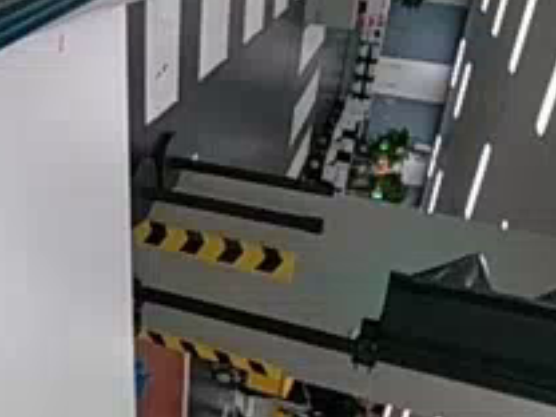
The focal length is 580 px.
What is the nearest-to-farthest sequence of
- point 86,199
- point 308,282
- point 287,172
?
point 86,199
point 308,282
point 287,172

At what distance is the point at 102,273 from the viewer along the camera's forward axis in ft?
2.397

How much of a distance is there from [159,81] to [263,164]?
3.214m

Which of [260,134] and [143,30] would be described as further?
[260,134]

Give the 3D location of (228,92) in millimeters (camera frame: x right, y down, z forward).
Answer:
(-350, -813, 4007)

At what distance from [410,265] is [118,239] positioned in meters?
2.207

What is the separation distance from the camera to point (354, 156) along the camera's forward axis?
426.01 inches

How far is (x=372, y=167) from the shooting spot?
444.98 inches

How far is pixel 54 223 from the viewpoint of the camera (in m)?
0.586

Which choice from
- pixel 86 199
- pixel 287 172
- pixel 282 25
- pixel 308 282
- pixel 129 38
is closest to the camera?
pixel 86 199

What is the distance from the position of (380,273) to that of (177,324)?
3.485 ft

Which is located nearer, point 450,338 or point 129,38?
point 450,338

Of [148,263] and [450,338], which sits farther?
[148,263]

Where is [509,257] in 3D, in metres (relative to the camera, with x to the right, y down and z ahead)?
(1.095, 0.234, 2.932)

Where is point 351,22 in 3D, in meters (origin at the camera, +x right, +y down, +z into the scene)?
(0.806, -2.081, 6.527)

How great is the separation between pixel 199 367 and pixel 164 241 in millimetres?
2411

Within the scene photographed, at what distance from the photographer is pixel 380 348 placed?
72.15 inches

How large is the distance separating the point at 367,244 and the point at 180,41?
4.553 feet

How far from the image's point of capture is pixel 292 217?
257.6cm

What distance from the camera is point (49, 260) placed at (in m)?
0.589

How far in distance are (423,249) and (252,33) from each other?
2.254m

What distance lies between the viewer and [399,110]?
15.625 m

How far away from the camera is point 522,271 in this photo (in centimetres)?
284.6
